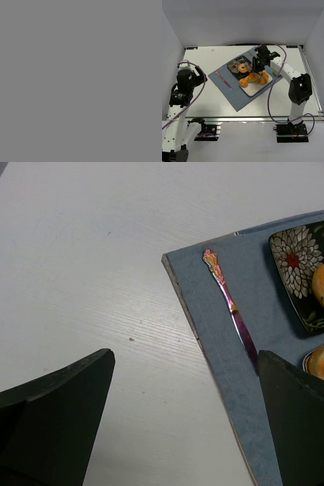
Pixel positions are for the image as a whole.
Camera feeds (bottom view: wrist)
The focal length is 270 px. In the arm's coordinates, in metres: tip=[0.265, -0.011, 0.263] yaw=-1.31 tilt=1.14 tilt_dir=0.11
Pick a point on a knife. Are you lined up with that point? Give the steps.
Knife: pixel (234, 314)
Going straight down, the gripper lands at: (137, 376)
Error right in the image ≈ 0.151 m
Error up in the image ≈ 0.104 m
Image right, in the arm's axes = (cos(yaw), sin(yaw)) = (cos(-1.31), sin(-1.31)) = (0.258, -0.966)
Image up, in the arm's axes = (-sin(yaw), cos(yaw)) = (0.966, 0.258)
Move = error right × image right + error up × image up = 0.151 × (0.258, -0.966) + 0.104 × (0.966, 0.258) = (0.139, -0.119) m
Goal = tip + move = (0.265, -0.011) + (0.139, -0.119) = (0.404, -0.130) m
Length of the move = √(0.139² + (-0.119)²) = 0.183 m
Lined up (within 0.02 m)? 0.183 ≥ 0.02, so no
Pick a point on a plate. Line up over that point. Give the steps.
Plate: pixel (295, 263)
Going straight down, the gripper lands at: (137, 376)
Error right in the image ≈ 0.270 m
Error up in the image ≈ 0.207 m
Image right, in the arm's axes = (cos(yaw), sin(yaw)) = (cos(-1.31), sin(-1.31)) = (0.258, -0.966)
Image up, in the arm's axes = (-sin(yaw), cos(yaw)) = (0.966, 0.258)
Move = error right × image right + error up × image up = 0.270 × (0.258, -0.966) + 0.207 × (0.966, 0.258) = (0.270, -0.207) m
Goal = tip + move = (0.265, -0.011) + (0.270, -0.207) = (0.535, -0.218) m
Length of the move = √(0.270² + (-0.207)²) = 0.340 m
Lined up to begin with (within 0.02 m)? 0.340 ≥ 0.02, so no
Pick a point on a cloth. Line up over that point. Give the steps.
Cloth: pixel (266, 317)
Going straight down, the gripper lands at: (137, 376)
Error right in the image ≈ 0.212 m
Error up in the image ≈ 0.103 m
Image right, in the arm's axes = (cos(yaw), sin(yaw)) = (cos(-1.31), sin(-1.31)) = (0.258, -0.966)
Image up, in the arm's axes = (-sin(yaw), cos(yaw)) = (0.966, 0.258)
Move = error right × image right + error up × image up = 0.212 × (0.258, -0.966) + 0.103 × (0.966, 0.258) = (0.154, -0.178) m
Goal = tip + move = (0.265, -0.011) + (0.154, -0.178) = (0.419, -0.189) m
Length of the move = √(0.154² + (-0.178)²) = 0.235 m
Lined up to begin with (within 0.02 m)? 0.235 ≥ 0.02, so no
